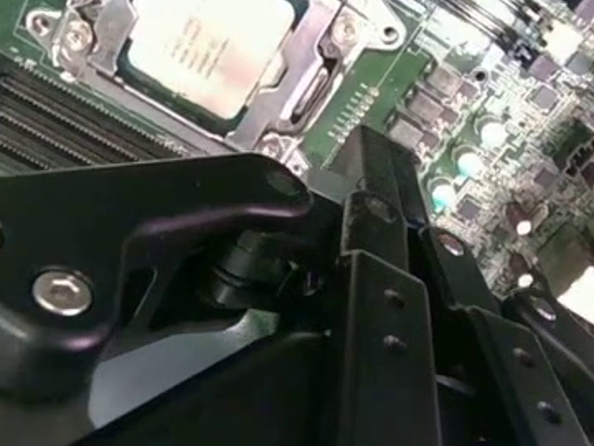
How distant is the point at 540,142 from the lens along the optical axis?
0.217 m

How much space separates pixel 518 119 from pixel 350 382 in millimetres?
162

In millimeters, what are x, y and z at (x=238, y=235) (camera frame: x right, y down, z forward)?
(-10, 2, 109)

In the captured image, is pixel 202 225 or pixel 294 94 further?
pixel 294 94

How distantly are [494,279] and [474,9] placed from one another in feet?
0.335

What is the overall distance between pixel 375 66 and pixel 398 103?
1.4cm

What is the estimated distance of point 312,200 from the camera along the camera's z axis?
0.119 metres

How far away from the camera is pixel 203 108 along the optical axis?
21.4 centimetres

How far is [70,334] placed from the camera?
0.230 feet

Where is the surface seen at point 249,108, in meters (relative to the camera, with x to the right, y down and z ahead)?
(-0.015, -0.037, 0.211)

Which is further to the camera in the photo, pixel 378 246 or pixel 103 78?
pixel 103 78

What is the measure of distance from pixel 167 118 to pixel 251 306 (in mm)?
122

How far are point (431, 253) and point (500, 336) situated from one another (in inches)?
1.11

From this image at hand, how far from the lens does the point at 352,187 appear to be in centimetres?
13.8

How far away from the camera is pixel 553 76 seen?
0.205 metres

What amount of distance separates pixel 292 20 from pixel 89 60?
66mm

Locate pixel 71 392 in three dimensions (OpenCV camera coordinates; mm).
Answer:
(-25, 19, 75)

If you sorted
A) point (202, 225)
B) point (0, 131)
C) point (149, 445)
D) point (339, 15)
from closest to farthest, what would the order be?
1. point (149, 445)
2. point (202, 225)
3. point (339, 15)
4. point (0, 131)

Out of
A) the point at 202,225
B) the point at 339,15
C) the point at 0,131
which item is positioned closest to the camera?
the point at 202,225

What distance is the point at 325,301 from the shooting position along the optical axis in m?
0.102

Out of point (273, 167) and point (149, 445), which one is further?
point (273, 167)

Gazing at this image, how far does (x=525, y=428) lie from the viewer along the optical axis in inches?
3.19

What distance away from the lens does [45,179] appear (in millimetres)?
88
